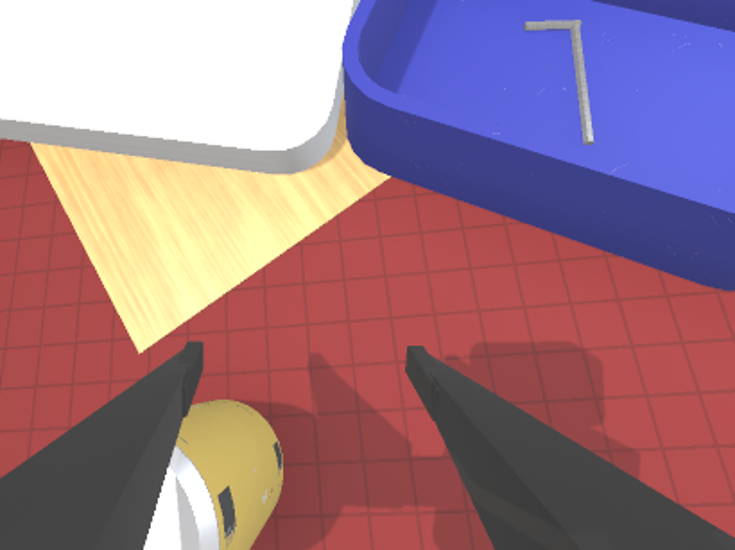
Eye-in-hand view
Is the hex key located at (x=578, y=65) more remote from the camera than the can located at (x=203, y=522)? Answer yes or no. Yes
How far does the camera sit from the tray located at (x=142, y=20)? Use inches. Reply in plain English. The tray located at (x=142, y=20) lies at roughly 11.5 in from the camera.
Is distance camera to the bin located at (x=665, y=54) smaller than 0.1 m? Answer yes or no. No
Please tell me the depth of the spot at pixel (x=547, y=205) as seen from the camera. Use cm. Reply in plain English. The distance from the camera to the spot at pixel (x=547, y=205) is 24.2 cm.
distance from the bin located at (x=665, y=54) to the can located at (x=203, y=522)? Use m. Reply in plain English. The distance from the bin located at (x=665, y=54) to the can located at (x=203, y=522) is 0.338 m.
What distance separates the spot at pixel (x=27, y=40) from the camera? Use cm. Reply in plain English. Looking through the camera, the spot at pixel (x=27, y=40) is about 28.7 cm away.
